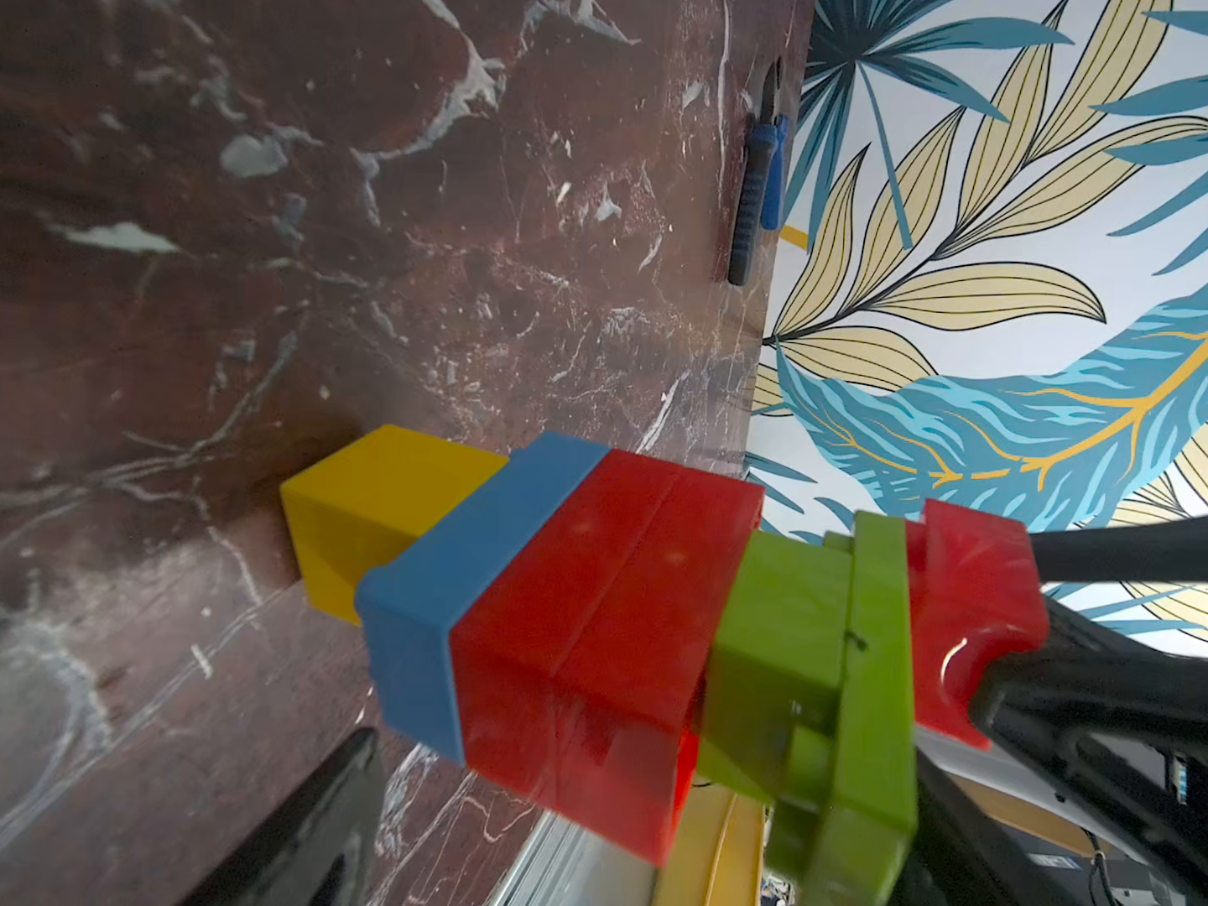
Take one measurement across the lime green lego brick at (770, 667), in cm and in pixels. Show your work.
Real size ≈ 1.9 cm
Edges: (710, 656), (840, 681)
Size in pixels = √((840 − 710)² + (681 − 656)²) = 132 px
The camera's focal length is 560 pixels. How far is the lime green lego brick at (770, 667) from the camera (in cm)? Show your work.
Distance from the camera = focal length × real size ÷ size in pixels = 560 × 1.9 ÷ 132 = 8.1 cm
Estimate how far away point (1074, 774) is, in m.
0.100
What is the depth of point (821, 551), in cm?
10.7
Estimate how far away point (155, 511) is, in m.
0.105
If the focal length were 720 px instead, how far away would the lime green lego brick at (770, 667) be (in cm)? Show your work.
Distance from the camera = focal length × real size ÷ size in pixels = 720 × 1.9 ÷ 132 = 10.4 cm
